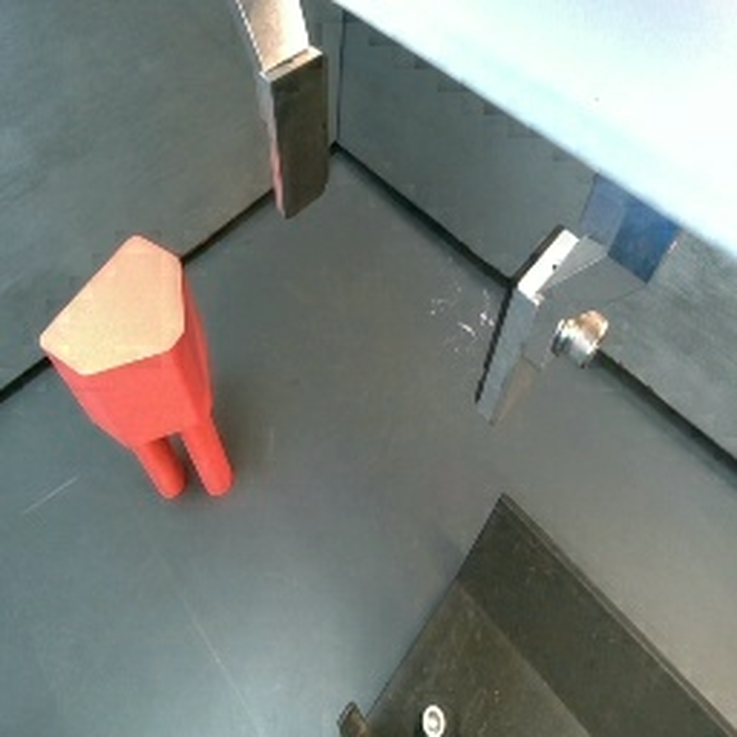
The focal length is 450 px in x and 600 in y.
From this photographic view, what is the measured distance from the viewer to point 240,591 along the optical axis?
8.92 inches

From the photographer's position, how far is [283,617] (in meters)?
0.221

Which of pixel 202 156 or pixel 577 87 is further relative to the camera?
pixel 202 156

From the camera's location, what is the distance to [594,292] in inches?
3.78

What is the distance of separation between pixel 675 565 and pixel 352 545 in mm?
168

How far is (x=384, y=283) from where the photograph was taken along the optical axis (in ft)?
1.060

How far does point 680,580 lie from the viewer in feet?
0.749

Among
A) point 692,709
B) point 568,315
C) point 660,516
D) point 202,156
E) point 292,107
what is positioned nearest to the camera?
point 568,315

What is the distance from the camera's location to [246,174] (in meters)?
0.346

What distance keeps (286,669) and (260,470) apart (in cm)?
8.1

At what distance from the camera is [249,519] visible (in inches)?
9.61

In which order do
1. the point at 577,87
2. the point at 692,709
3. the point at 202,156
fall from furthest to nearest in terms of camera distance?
the point at 202,156 → the point at 692,709 → the point at 577,87

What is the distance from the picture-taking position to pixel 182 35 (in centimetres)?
28.7

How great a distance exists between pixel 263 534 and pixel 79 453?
0.391 feet

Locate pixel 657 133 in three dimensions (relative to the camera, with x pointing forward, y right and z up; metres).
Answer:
(0.062, 0.041, 0.025)

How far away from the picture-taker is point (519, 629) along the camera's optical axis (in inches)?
8.13

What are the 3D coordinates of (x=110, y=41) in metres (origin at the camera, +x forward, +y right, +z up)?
(0.263, -0.147, 0.146)

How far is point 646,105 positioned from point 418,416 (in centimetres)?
21.6

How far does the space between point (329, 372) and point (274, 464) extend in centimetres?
5.7

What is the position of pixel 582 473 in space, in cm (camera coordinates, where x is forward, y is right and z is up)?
(25.5, 12.7, -4.4)

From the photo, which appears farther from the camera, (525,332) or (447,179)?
(447,179)

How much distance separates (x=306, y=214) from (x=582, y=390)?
223mm

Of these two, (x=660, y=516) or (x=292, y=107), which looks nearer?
(x=292, y=107)
